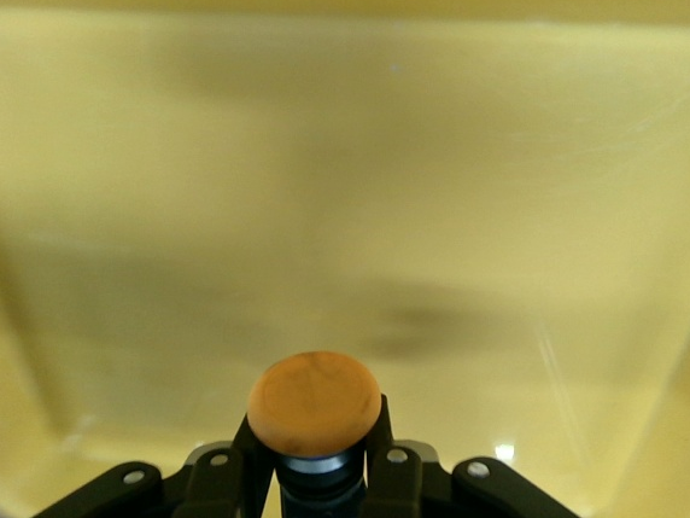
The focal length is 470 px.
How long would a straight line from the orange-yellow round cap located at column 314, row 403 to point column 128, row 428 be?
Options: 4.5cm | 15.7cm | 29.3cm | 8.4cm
15.7cm
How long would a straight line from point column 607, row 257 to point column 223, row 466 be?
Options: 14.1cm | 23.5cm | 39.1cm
14.1cm
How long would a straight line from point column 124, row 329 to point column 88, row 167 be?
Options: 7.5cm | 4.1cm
7.5cm
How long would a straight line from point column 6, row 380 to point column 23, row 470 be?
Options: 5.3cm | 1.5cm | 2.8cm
5.3cm
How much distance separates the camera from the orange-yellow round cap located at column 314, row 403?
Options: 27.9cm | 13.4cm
13.4cm
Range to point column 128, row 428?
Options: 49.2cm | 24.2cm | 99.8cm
24.2cm
